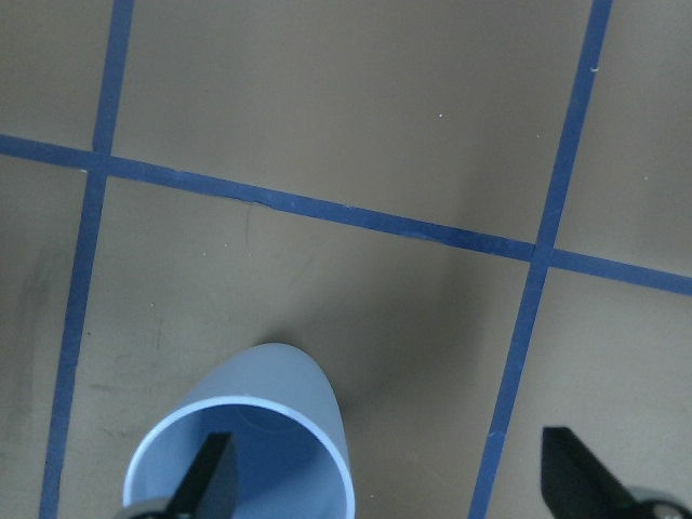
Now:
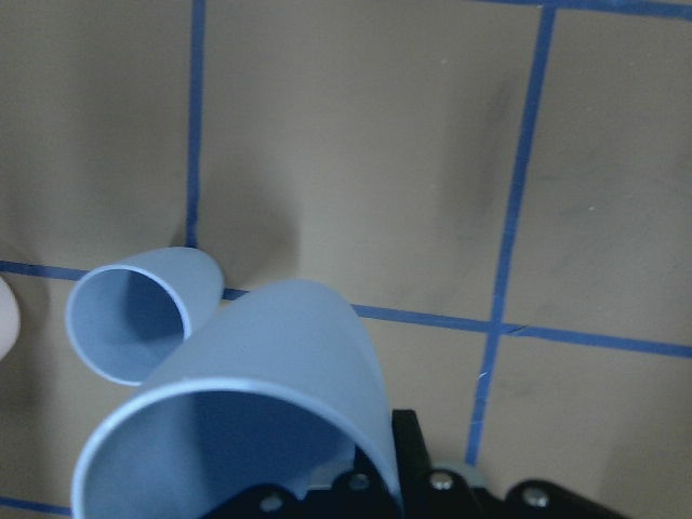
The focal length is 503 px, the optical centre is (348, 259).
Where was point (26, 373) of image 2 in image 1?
out of view
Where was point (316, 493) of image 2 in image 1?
on the gripper
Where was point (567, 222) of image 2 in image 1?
[127, 446]
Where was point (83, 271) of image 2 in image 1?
out of view
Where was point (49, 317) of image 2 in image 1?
out of view
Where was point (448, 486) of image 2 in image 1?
on the gripper
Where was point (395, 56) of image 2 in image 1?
out of view
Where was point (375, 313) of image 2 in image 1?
out of view
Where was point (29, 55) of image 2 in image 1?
out of view
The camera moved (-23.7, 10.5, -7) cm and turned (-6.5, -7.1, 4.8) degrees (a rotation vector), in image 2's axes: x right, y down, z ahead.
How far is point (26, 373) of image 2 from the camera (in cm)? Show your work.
In image 1: out of view, so can't triangulate
Estimated depth ~ 43.7 cm
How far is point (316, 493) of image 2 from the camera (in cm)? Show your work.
In image 1: it moves with the camera, so can't triangulate
Estimated depth ~ 11.5 cm
